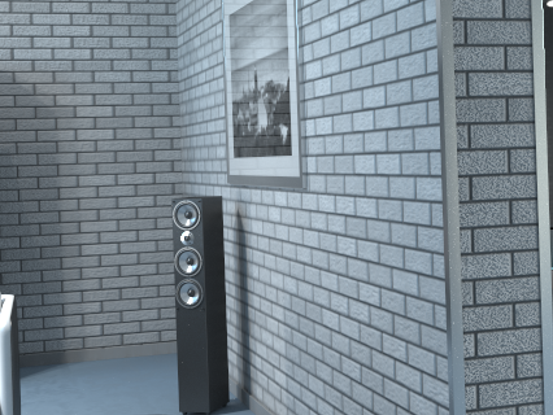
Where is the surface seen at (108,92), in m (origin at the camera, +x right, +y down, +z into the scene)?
(-1.04, -0.72, 7.36)

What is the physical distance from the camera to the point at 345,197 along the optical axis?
4.03 m

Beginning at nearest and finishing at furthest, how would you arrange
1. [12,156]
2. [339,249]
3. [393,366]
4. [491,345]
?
[491,345] < [393,366] < [339,249] < [12,156]

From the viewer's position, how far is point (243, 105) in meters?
5.53

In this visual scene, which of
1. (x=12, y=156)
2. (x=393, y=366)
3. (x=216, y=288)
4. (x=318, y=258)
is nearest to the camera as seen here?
(x=393, y=366)

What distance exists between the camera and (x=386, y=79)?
11.7 feet

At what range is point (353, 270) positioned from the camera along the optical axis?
3.98m

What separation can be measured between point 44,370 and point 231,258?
5.70 feet

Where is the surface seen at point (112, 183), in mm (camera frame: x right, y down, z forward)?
(-1020, -154, 7381)

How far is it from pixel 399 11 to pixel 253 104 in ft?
6.41

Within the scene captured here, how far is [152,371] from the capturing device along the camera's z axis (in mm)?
6893

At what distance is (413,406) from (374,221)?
0.63 metres

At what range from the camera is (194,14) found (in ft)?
22.3

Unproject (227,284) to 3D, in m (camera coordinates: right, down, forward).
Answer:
(-0.25, 0.41, 6.17)

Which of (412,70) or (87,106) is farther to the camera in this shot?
(87,106)

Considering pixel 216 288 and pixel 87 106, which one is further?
pixel 87 106

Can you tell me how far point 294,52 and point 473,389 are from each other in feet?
6.13

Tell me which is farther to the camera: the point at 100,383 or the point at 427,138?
the point at 100,383

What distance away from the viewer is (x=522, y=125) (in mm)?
3160

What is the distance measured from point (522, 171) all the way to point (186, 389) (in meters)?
2.89

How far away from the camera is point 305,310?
4636 mm

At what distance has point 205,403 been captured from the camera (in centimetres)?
561

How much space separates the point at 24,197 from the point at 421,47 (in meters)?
4.47
